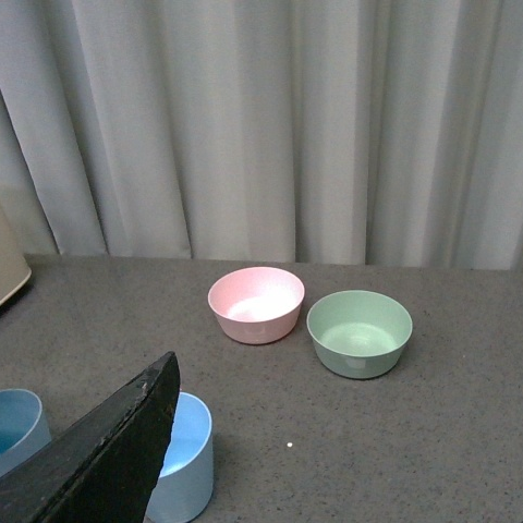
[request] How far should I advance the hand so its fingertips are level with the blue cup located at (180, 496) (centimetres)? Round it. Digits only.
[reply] 11
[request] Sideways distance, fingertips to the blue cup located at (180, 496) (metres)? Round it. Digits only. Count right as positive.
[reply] -0.11
